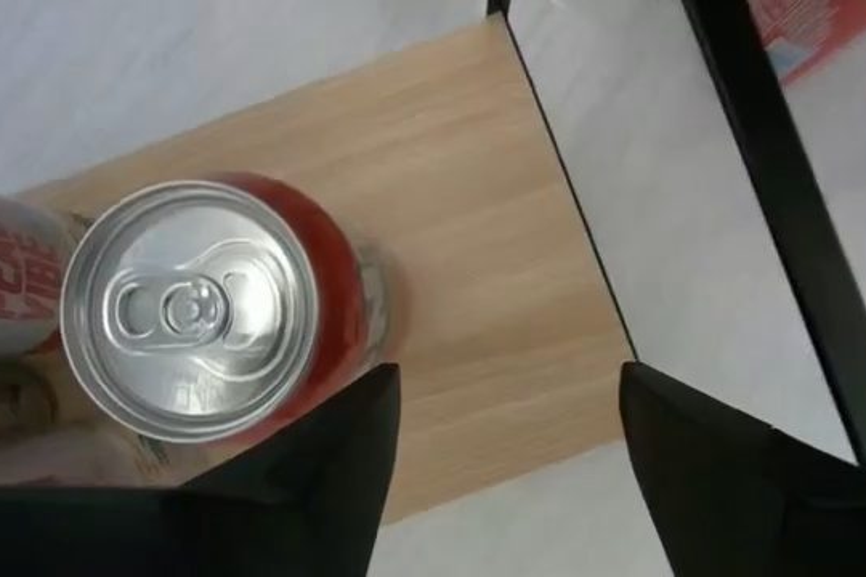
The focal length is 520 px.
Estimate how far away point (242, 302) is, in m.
0.11
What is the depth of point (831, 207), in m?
0.27
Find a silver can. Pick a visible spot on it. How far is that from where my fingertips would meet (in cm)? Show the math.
Where the fingertips would meet: pixel (506, 384), depth: about 11.0 cm
Silver can: pixel (191, 294), depth: about 10.8 cm
Forward = object depth - fingertip depth = 10.8 - 11.0 = -0.2 cm
Right of the fingertips: about -6.6 cm
Down from the fingertips: about -1.9 cm
Total distance = sqrt(forward^2 + right^2 + down^2) = sqrt((-0.2)^2 + (-6.6)^2 + (-1.9)^2) = 6.9 cm
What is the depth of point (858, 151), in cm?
26.8
